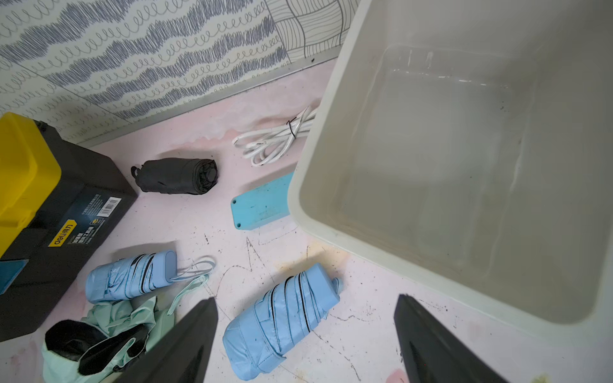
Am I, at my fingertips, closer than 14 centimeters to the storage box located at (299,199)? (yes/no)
yes
